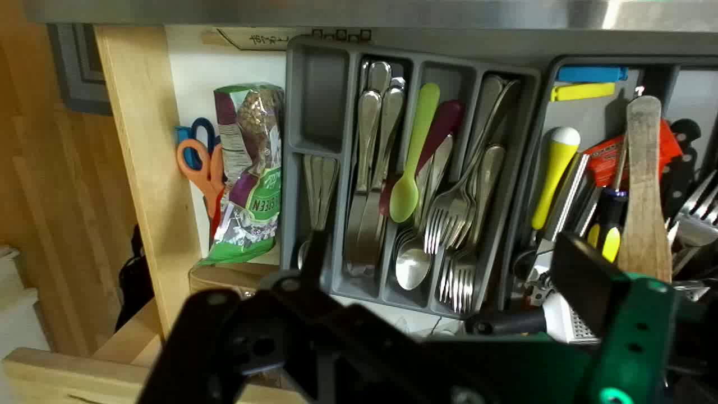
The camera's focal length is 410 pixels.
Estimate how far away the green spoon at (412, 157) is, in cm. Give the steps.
True span ≈ 15.9 cm
Endpoints: (399, 222), (428, 83)
Span in pixels = √((428 − 399)² + (222 − 83)²) = 142 px
Depth = focal length × true span / span in pixels = 410 × 15.9 / 142 = 45.9 cm
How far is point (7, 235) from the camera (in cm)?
194.0
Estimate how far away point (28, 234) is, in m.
1.908
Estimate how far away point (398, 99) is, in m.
0.438
